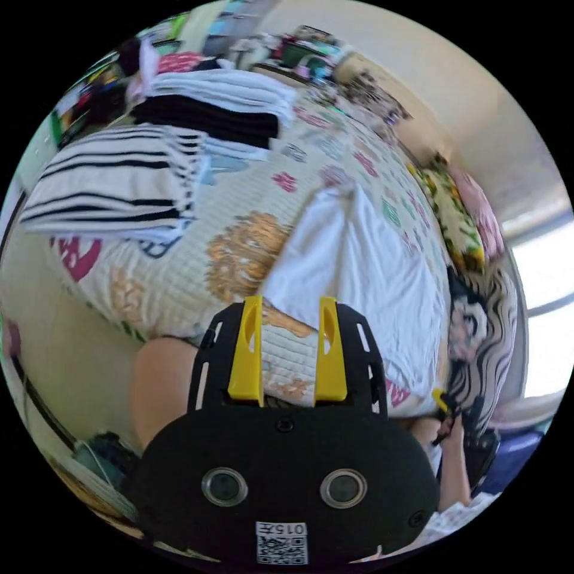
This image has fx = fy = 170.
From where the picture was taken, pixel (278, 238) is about 20.6 cm away.
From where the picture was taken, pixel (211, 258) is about 16.4 cm away.
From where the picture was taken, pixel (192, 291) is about 14.9 cm away.
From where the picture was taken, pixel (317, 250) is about 22.5 cm away.
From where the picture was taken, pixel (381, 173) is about 41.9 cm away.
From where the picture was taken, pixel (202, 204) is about 17.2 cm away.
